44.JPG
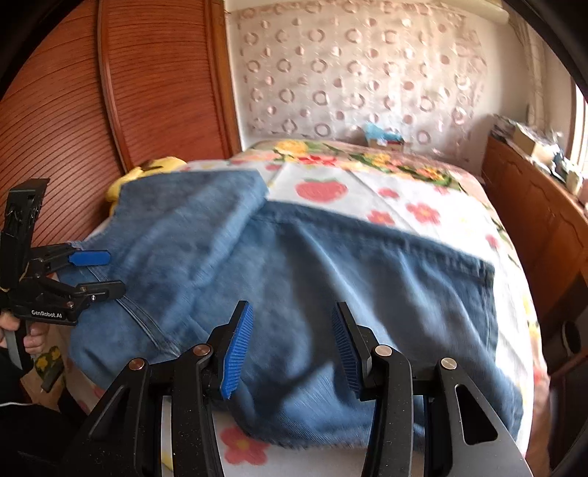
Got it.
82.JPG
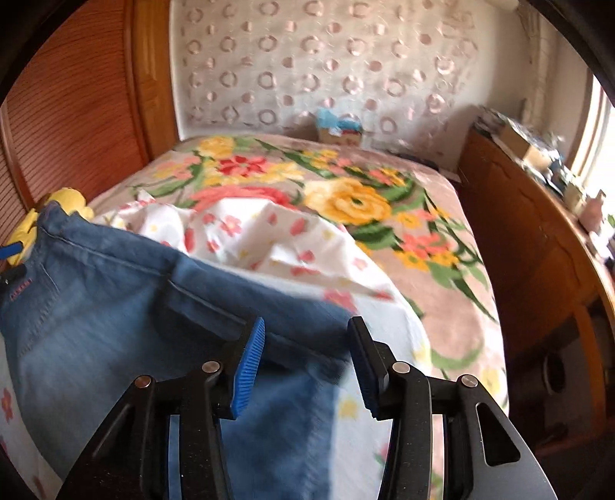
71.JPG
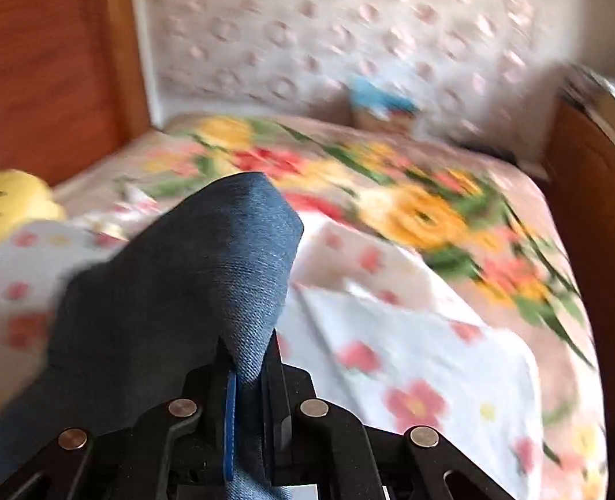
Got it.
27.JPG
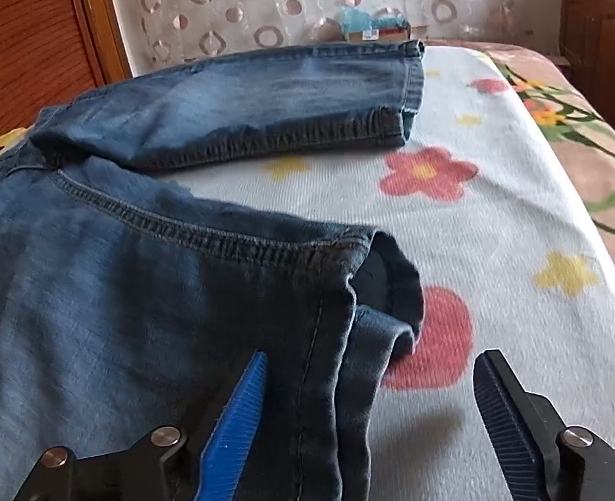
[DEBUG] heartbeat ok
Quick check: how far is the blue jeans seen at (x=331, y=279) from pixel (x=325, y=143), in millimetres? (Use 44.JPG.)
1332 millimeters
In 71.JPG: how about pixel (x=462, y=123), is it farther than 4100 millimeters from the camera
No
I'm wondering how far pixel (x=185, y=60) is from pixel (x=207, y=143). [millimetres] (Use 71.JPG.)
1019 millimeters
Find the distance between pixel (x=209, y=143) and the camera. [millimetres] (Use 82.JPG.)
995 millimeters
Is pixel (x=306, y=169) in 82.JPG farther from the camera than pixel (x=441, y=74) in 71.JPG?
No
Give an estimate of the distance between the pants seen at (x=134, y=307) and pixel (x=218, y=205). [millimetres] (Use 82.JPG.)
466 millimeters
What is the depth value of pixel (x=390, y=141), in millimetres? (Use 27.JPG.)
259 millimeters
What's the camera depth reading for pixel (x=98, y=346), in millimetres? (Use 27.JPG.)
165 millimeters
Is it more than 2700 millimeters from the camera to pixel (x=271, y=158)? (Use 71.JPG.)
No
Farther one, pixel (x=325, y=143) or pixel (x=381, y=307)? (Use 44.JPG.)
Pixel (x=325, y=143)
